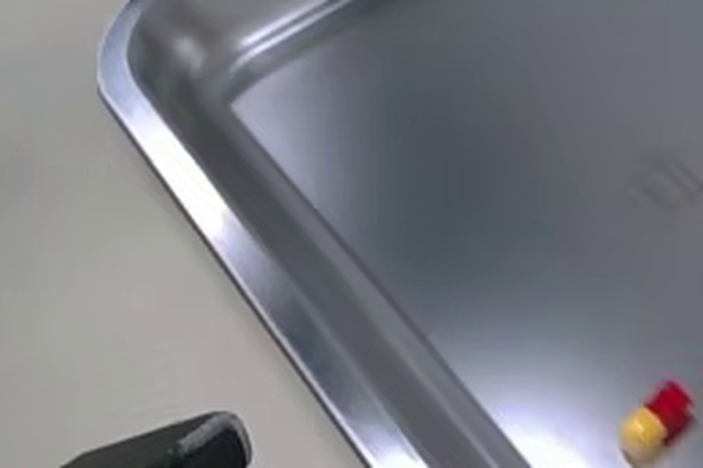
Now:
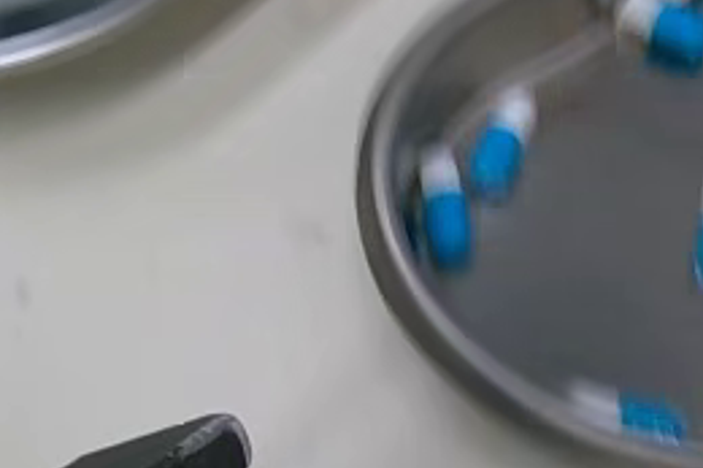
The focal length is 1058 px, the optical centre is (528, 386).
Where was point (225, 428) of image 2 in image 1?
on the gripper
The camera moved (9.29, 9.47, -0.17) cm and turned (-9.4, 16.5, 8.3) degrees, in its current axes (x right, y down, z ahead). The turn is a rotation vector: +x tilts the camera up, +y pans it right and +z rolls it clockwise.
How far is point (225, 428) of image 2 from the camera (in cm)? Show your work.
In image 1: it moves with the camera, so can't triangulate
Depth ~ 10.0 cm
